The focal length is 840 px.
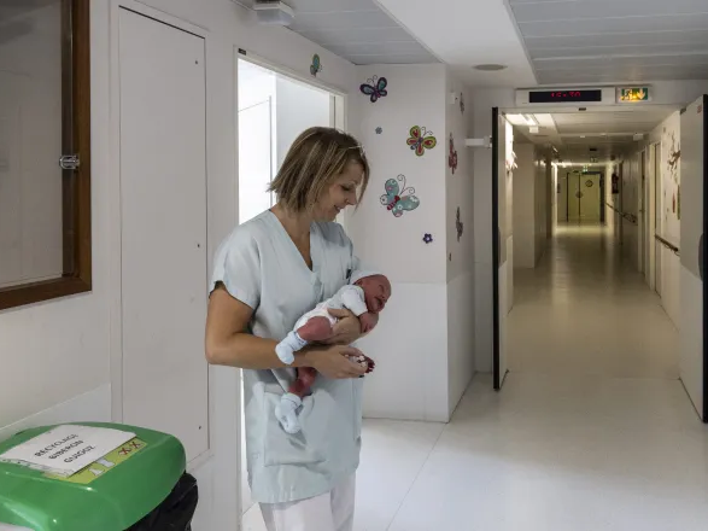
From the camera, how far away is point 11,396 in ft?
6.34

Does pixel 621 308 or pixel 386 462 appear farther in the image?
pixel 621 308

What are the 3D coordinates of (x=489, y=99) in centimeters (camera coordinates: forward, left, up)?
(640, -101, 125)

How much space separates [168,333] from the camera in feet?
9.20

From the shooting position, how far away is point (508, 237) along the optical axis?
9454 millimetres

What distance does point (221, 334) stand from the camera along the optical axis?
1803 millimetres

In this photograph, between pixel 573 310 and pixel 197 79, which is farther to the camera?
pixel 573 310

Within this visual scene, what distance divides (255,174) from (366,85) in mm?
906

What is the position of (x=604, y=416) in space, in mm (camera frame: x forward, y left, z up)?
(5485, -1588, -964)

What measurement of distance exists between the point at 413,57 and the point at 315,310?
3.49 m

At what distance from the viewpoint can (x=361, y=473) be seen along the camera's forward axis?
438 cm

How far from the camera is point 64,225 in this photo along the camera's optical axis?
223 cm

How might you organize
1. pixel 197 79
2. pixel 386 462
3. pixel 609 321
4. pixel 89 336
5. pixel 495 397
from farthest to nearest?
1. pixel 609 321
2. pixel 495 397
3. pixel 386 462
4. pixel 197 79
5. pixel 89 336

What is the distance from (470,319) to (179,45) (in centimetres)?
413

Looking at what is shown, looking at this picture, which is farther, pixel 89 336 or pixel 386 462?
pixel 386 462

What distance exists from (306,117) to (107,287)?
2959 mm

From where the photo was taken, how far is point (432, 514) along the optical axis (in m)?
3.82

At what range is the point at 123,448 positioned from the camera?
1770 millimetres

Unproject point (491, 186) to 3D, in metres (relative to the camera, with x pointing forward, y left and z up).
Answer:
(6.45, -1.03, 0.60)

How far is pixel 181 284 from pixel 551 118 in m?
7.71

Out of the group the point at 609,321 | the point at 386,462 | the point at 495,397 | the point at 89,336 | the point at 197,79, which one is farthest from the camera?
the point at 609,321

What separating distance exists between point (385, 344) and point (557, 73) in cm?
213

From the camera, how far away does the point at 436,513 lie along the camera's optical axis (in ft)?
12.6
